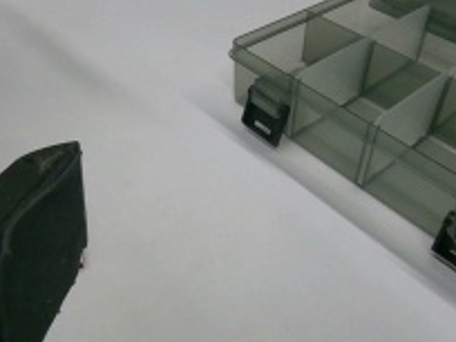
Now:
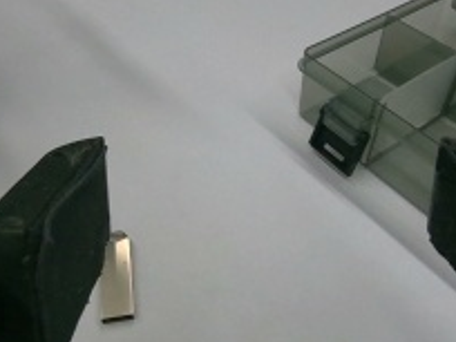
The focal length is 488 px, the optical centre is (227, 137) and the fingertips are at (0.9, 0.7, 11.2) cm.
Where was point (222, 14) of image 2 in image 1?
[167, 20]
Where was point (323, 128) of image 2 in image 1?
[251, 106]
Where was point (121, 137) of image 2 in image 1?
[75, 127]
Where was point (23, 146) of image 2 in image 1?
out of view
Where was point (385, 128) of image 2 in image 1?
[305, 102]
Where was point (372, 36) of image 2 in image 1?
[296, 30]
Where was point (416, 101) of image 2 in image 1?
[332, 79]
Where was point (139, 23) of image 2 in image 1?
[92, 30]
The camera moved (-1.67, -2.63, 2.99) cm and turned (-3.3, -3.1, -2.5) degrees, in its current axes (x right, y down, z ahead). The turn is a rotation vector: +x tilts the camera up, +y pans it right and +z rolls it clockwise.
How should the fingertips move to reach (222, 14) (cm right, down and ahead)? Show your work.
In image 1: (167, 20)
Lens distortion: small
With the camera's turn undone = (167, 20) rotated by (3.3, 3.1, 2.5) degrees = (199, -11)
Shift in y = -11 - 14 = -25 px
Pixels from centre = -11 - 137 = -148 px
Depth = (focal length * move down - pixels from centre * move ahead) / shift = (488 * (-2.63) - (-148) * 2.99) / (-25) = (-1283.44 - (-442.52)) / (-25) = -840.92 / (-25) = 33.6 cm
Right of the camera = (x - centre x) * depth / focal length = (222 - 227) * 33.6 / 488 = -0.3 cm
Down from the camera = (y - centre y) * depth / focal length = (14 - 137) * 33.6 / 488 = -8.5 cm
From the fingertips = (right, down, depth) - fingertips = (-0.3, -8.5, 33.6) - (0.9, 0.7, 11.2) = (-1.2, -9.2, 22.4) cm
Between the fingers? no
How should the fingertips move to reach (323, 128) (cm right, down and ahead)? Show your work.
In image 1: (251, 106)
Lens distortion: small
With the camera's turn undone = (251, 106) rotated by (3.3, 3.1, 2.5) degrees = (280, 79)
Shift in y = 79 - 128 = -49 px
Pixels from centre = 79 - 137 = -58 px
Depth = (focal length * move down - pixels from centre * move ahead) / shift = (488 * (-2.63) - (-58) * 2.99) / (-49) = (-1283.44 - (-173.42)) / (-49) = -1110.02 / (-49) = 22.7 cm
Right of the camera = (x - centre x) * depth / focal length = (323 - 227) * 22.7 / 488 = 4.5 cm
Down from the camera = (y - centre y) * depth / focal length = (128 - 137) * 22.7 / 488 = -0.4 cm
From the fingertips = (right, down, depth) - fingertips = (4.5, -0.4, 22.7) - (0.9, 0.7, 11.2) = (3.6, -1.1, 11.5) cm
Between the fingers? no
